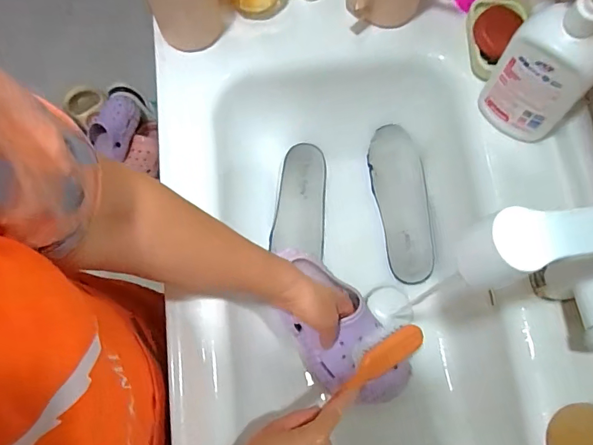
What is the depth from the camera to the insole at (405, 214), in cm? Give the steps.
Opposite edges: (388, 124), (415, 284)
Actual size across the view ~ 24.3 cm
Size in pixels = sqrt((415 - 388)**2 + (284 - 124)**2) = 162 px
Focal length ~ 430 px
Depth = focal length * actual size / size in pixels = 430 * 24.3 / 162 = 64.5 cm
